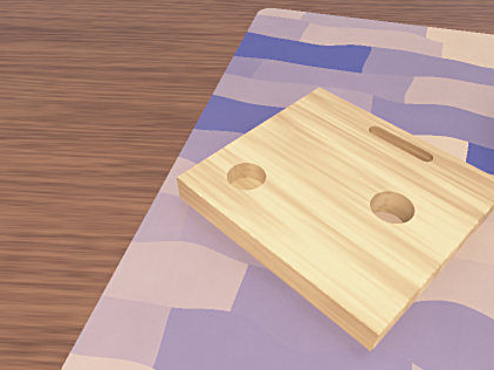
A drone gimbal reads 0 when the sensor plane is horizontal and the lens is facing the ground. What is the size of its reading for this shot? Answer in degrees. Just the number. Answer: 45
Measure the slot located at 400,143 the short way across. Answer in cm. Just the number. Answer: 0.9
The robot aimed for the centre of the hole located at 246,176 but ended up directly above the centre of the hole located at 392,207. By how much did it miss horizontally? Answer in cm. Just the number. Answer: 7.9
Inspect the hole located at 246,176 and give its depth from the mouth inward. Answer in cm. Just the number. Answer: 1.2
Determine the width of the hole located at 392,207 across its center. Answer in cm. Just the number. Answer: 2.3
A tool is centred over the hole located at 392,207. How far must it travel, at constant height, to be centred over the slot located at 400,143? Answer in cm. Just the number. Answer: 5.3
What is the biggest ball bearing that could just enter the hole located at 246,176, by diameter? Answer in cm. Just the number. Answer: 2.2
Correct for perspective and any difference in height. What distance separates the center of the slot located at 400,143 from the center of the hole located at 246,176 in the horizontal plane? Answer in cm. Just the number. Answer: 9.5
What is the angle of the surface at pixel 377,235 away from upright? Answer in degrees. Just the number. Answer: 90
